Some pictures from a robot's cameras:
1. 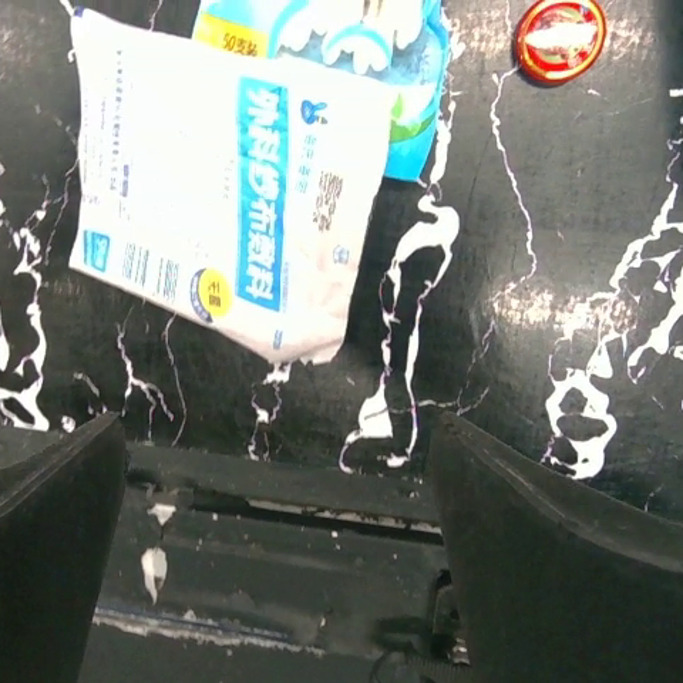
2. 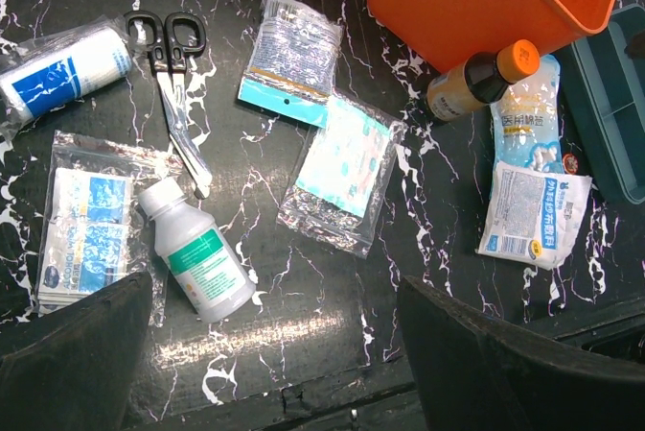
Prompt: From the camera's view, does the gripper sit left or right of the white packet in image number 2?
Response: left

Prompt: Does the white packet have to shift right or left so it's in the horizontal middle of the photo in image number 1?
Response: right

